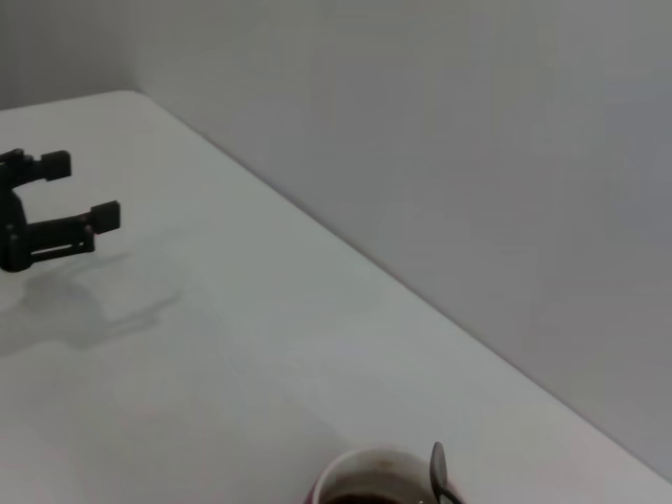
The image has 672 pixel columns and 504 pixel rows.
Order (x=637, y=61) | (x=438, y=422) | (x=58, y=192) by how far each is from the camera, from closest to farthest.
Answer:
1. (x=637, y=61)
2. (x=438, y=422)
3. (x=58, y=192)

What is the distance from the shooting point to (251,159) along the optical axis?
0.669 m

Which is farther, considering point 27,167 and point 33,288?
point 33,288

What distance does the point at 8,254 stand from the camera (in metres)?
0.345

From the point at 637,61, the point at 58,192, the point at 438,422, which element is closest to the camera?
the point at 637,61

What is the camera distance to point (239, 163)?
69.2 centimetres

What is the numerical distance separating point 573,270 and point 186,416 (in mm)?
282

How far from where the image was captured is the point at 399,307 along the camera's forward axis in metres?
0.551

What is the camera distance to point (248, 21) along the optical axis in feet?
1.939

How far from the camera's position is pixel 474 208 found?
19.03 inches

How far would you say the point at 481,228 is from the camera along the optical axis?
485 millimetres

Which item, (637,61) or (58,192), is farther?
(58,192)

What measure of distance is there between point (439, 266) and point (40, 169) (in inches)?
12.07

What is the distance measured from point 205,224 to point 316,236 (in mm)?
105

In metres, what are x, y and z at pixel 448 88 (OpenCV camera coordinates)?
(0.076, -0.118, 0.457)

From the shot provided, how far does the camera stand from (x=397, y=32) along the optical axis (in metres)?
0.472

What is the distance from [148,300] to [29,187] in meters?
0.188

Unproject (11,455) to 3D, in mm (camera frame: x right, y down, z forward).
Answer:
(-197, 120, 381)

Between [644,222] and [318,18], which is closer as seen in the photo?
[644,222]

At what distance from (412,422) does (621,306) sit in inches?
6.44

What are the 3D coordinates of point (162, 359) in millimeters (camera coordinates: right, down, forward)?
(-130, 76, 459)

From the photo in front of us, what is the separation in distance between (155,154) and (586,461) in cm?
49.9

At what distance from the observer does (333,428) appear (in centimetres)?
43.8
